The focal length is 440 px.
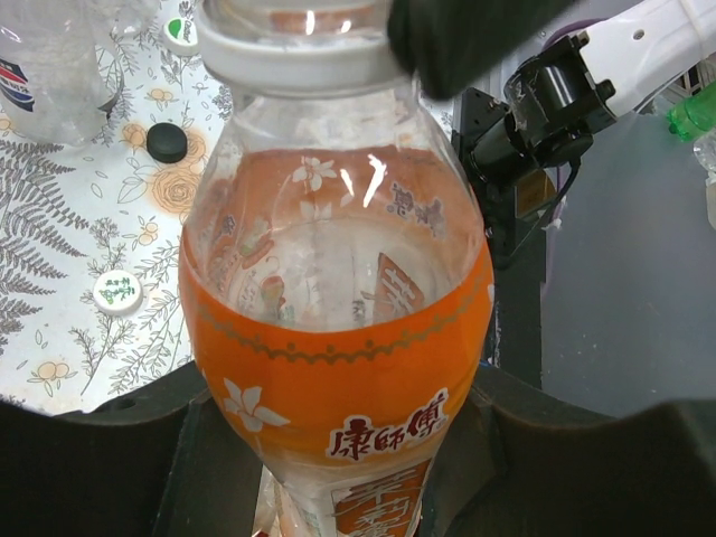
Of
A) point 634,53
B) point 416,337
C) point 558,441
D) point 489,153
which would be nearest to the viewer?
point 558,441

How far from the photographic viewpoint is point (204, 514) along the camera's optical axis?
75 millimetres

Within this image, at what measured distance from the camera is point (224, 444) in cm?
8.6

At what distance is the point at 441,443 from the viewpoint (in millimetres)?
87

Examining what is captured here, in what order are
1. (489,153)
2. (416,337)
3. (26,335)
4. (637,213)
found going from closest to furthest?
(416,337), (26,335), (489,153), (637,213)

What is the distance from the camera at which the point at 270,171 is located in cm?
6.9

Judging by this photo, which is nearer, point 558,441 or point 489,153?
point 558,441

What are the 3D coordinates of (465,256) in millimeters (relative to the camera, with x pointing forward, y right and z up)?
(72, 19, 3)

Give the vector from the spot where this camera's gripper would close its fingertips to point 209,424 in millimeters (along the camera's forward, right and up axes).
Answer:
(-73, -23, -9)

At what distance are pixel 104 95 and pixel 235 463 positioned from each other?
308mm

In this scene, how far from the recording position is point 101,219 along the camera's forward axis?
310 mm

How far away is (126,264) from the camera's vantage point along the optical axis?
1.005ft

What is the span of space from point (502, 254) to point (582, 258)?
0.409 feet

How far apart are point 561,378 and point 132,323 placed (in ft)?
1.26

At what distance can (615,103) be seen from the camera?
0.33 m

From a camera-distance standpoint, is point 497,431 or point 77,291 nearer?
point 497,431

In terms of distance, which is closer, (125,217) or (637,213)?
(125,217)

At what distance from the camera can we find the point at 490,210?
1.482ft

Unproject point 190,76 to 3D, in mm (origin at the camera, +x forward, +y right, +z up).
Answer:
(375, -136, 169)

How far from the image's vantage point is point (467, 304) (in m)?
0.07

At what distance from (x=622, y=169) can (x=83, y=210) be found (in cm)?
62.7

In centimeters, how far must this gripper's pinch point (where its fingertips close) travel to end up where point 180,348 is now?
19.5

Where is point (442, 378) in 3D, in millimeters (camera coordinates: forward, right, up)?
(69, 15, -17)

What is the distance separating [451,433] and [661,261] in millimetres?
601

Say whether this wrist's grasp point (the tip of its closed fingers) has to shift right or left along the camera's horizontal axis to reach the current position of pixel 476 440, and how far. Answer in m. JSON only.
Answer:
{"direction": "right", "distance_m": 0.022}

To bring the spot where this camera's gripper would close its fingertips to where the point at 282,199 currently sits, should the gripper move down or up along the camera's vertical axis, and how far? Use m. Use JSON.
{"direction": "up", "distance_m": 0.029}
